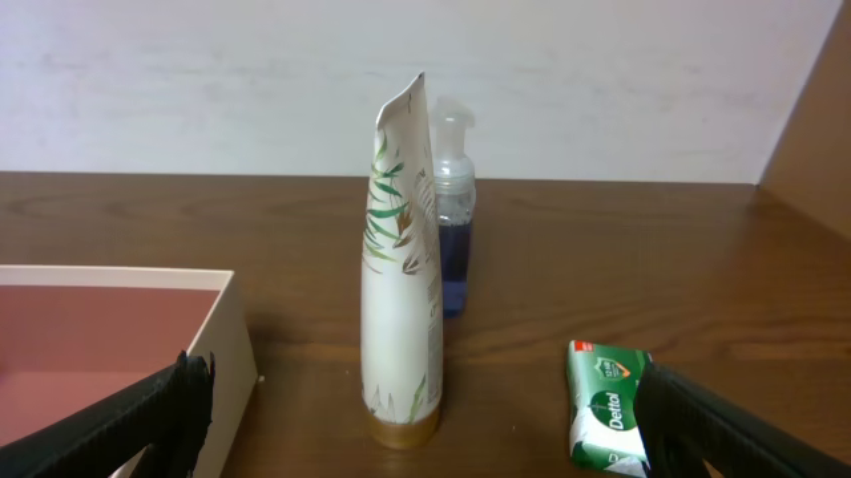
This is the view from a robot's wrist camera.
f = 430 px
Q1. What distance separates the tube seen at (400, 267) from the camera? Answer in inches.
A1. The tube seen at (400, 267) sits about 7.9 in away.

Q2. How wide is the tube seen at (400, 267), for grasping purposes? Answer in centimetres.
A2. Around 3.8 cm across.

